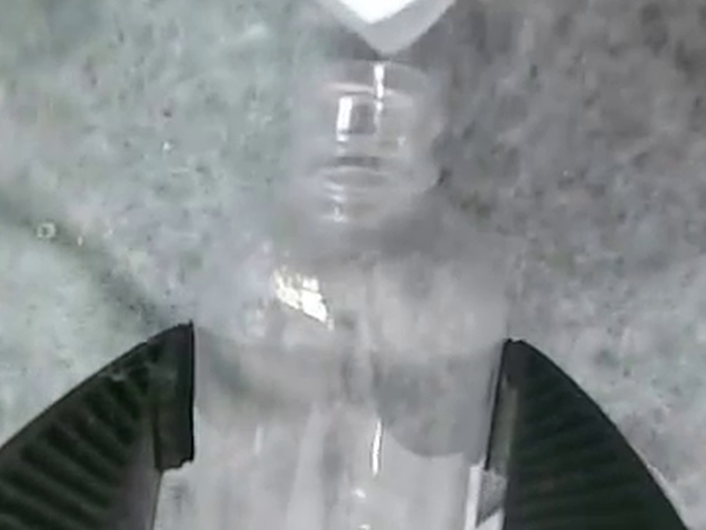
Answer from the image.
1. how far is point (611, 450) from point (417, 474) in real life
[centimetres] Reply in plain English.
Roughly 3.2 centimeters.
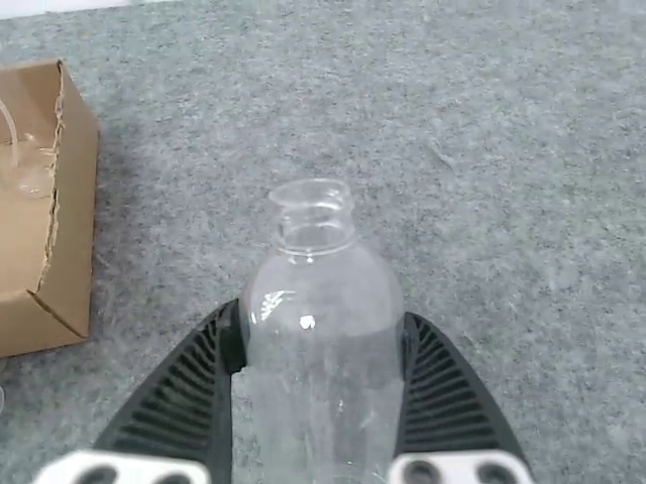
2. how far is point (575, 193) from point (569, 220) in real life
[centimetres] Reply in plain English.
Roughly 2.1 centimeters.
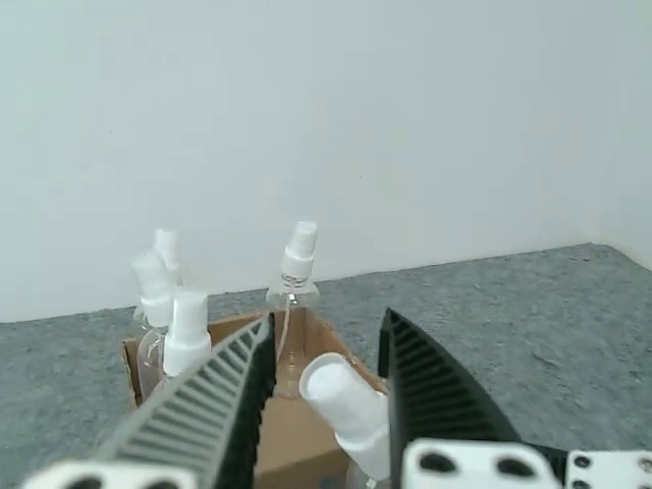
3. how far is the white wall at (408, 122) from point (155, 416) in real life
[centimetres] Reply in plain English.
Roughly 55.0 centimeters.
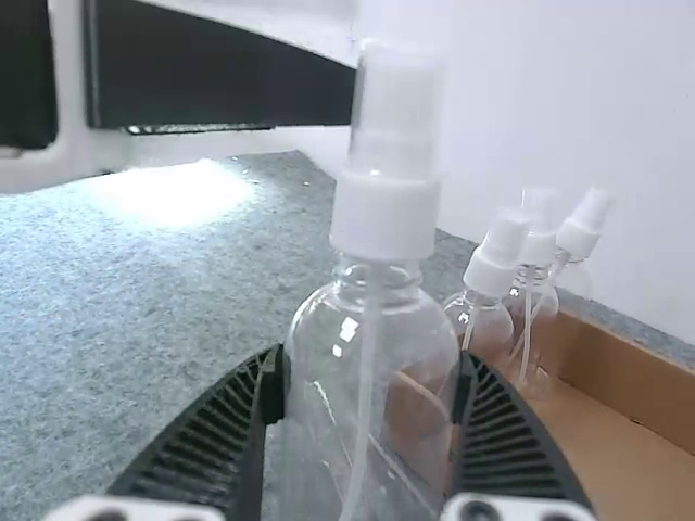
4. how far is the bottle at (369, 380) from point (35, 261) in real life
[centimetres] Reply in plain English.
Roughly 40.1 centimeters.
